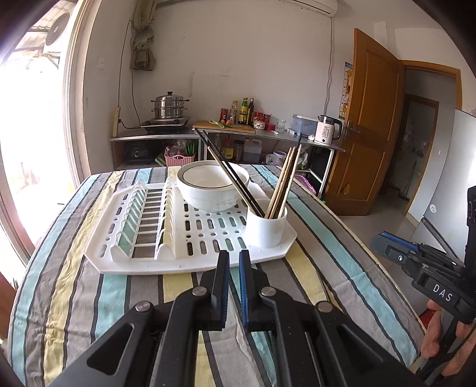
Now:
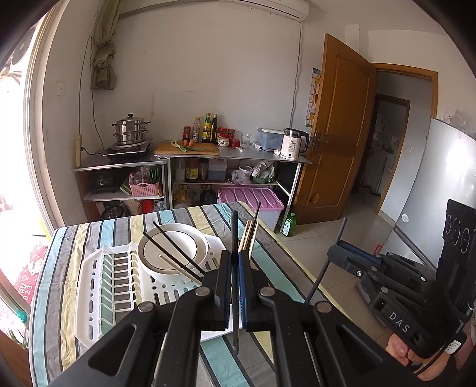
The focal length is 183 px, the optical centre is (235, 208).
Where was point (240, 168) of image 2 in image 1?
[275, 152]
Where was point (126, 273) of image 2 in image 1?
[159, 203]
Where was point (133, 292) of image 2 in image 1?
[163, 217]
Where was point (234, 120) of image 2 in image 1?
[270, 106]
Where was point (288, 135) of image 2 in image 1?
[322, 121]
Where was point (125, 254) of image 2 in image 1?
[160, 189]
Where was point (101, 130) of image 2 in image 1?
[138, 108]
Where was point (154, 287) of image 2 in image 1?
[186, 215]
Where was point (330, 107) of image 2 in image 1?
[362, 98]
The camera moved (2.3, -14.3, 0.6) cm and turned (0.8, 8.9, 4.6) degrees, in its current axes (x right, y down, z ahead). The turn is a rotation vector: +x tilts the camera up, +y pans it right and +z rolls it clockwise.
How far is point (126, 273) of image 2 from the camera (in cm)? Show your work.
Same point in image 1: (159, 203)
Lens distortion: too large to triangulate
Depth by eye ≈ 36.0 cm
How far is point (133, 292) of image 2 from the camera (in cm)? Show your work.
Same point in image 1: (163, 217)
Lens distortion: too large to triangulate
Depth by eye ≈ 31.6 cm
